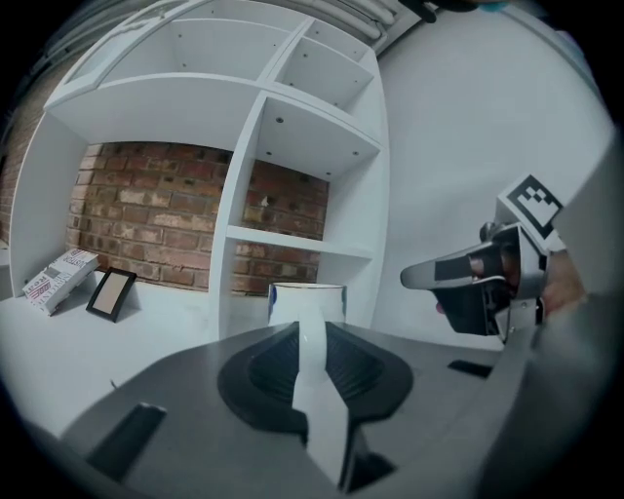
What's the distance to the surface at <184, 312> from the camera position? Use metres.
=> 0.305 metres
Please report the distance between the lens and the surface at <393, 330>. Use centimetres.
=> 53.8 centimetres
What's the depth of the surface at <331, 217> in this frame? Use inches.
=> 17.5 inches
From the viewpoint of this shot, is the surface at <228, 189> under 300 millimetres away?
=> Yes
